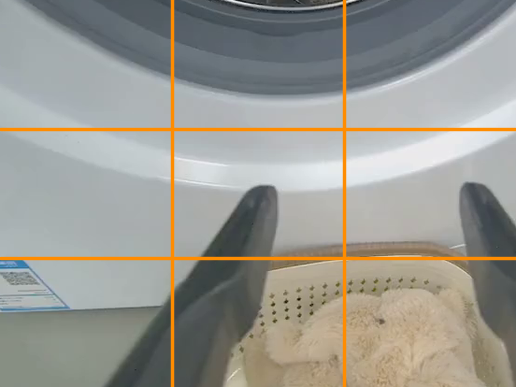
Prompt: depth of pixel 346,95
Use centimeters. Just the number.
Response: 30.9

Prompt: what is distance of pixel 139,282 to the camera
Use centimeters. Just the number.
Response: 48.9

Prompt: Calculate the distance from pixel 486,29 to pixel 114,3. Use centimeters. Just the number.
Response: 22.3

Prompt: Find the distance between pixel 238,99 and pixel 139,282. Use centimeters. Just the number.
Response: 24.6

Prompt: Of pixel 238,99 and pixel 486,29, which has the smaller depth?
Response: pixel 486,29

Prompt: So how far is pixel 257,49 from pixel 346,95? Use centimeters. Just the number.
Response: 6.5

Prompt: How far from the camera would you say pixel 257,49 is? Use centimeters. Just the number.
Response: 30.6

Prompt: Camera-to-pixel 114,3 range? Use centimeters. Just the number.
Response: 28.8

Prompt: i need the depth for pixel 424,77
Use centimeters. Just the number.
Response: 29.0

